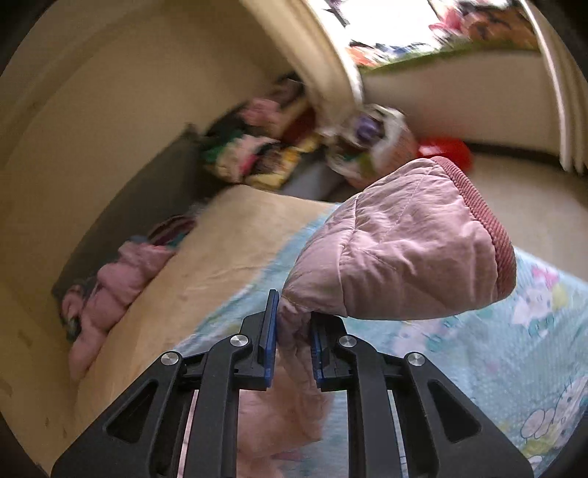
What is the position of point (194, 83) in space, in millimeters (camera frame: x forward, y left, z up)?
(1647, 959, 1541)

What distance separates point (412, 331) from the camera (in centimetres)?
23.5

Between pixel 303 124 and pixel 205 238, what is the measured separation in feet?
3.324

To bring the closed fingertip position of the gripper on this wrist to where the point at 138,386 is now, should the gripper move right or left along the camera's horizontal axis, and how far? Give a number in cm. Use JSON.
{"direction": "left", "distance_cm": 4.7}

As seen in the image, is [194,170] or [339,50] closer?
[339,50]

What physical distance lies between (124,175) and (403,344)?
2.240 meters

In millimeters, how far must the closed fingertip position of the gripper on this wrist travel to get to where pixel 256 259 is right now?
479

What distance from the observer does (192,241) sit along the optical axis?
1.119 metres

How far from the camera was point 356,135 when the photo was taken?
1174 millimetres

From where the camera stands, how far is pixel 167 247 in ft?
3.799

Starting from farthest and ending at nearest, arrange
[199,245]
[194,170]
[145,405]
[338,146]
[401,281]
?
[194,170]
[338,146]
[199,245]
[401,281]
[145,405]

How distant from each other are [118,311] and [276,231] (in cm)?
119.2

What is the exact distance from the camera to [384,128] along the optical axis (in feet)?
3.549

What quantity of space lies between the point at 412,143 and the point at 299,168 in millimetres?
741

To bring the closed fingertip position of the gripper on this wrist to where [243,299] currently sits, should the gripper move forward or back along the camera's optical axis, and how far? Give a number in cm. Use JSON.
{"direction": "forward", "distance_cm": 35.7}

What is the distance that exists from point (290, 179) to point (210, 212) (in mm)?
552

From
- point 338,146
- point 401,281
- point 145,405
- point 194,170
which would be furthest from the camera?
point 194,170

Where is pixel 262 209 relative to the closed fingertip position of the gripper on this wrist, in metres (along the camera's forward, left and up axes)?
(0.715, 0.113, 0.160)

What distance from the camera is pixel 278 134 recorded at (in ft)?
4.555

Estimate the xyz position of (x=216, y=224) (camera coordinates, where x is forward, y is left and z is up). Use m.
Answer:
(1.083, 0.379, 0.088)

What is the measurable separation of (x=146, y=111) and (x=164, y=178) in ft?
2.481

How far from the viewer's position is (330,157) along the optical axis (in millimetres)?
1353

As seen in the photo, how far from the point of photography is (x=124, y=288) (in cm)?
102.3

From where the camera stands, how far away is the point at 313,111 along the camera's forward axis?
141.6 centimetres

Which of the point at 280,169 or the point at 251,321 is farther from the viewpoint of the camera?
the point at 280,169

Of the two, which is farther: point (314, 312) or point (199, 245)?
point (199, 245)

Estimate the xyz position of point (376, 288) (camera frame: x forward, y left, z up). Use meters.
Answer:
(0.080, -0.032, -0.018)
